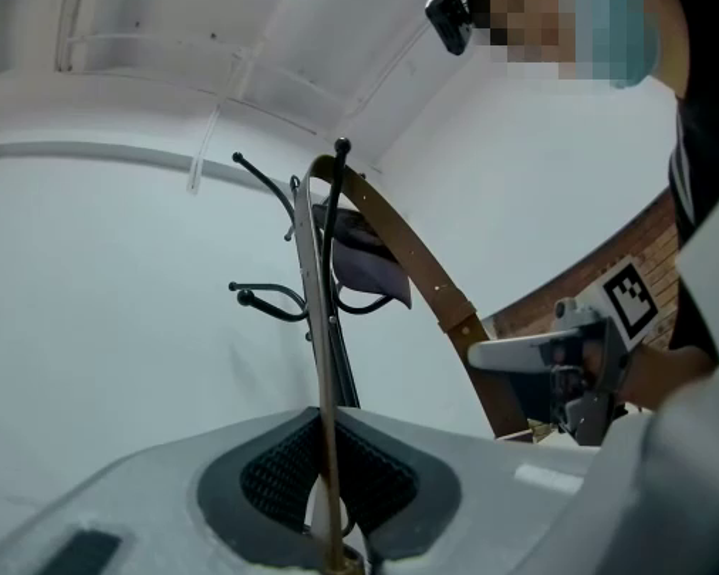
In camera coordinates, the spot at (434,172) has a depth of 65.1 inches.
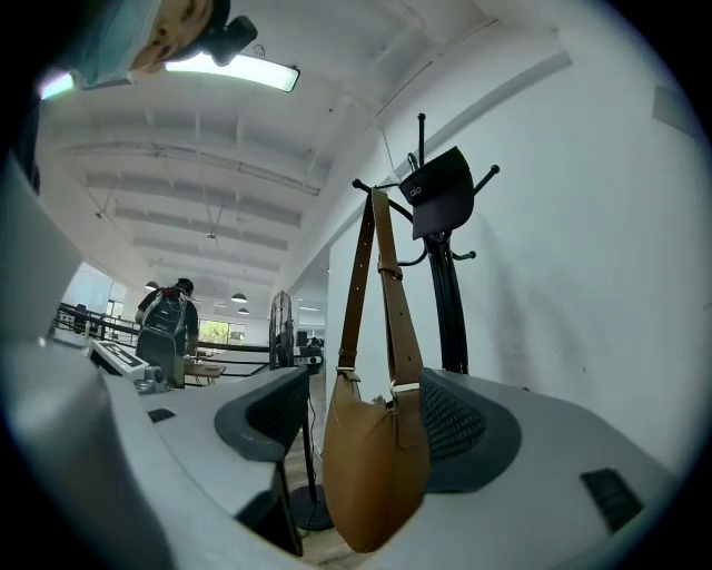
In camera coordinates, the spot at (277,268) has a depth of 186.8 inches.
